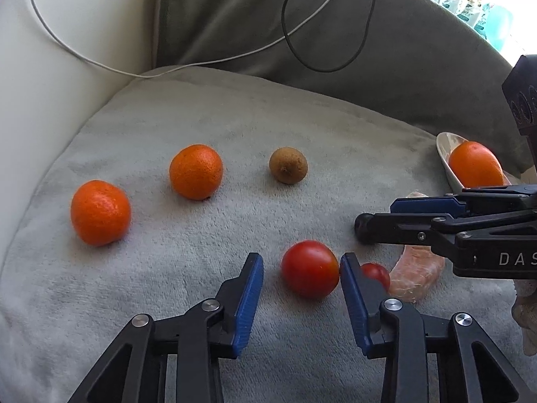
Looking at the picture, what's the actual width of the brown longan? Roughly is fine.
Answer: 0.03 m
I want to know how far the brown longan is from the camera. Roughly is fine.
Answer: 0.17 m
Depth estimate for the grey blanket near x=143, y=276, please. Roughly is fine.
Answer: 0.11 m
